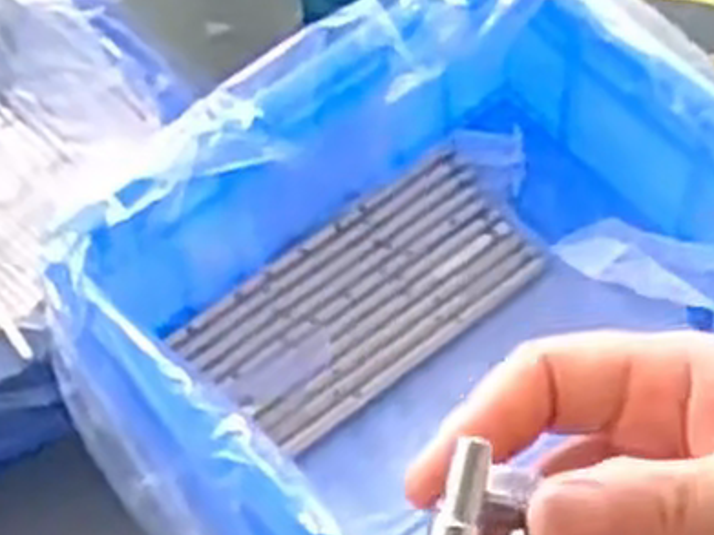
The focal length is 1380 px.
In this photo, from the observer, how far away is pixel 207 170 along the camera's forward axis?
0.670 m

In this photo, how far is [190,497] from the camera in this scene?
62.8cm

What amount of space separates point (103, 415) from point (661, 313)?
0.962ft

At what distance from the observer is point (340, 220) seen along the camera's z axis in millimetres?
768

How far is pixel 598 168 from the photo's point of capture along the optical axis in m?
0.769

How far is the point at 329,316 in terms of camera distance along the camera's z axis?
0.758 m

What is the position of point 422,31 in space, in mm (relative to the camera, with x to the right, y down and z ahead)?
(35, -117, 713)

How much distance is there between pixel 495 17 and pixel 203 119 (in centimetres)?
16.8

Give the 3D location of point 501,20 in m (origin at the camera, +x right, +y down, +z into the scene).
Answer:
(0.078, -0.129, 0.740)

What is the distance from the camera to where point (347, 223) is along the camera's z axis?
0.770 metres

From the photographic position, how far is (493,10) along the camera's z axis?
0.729 metres

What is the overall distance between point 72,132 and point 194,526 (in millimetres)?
273

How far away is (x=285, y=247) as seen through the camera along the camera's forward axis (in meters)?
0.766

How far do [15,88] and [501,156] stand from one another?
0.269 metres

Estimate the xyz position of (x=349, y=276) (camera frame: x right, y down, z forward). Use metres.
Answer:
(-0.002, 0.006, 0.766)

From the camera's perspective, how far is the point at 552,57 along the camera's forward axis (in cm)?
75.8
